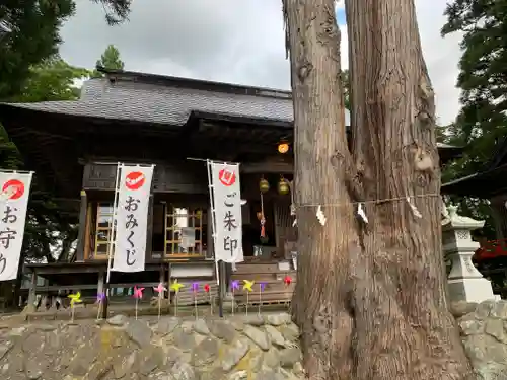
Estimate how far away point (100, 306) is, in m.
4.783
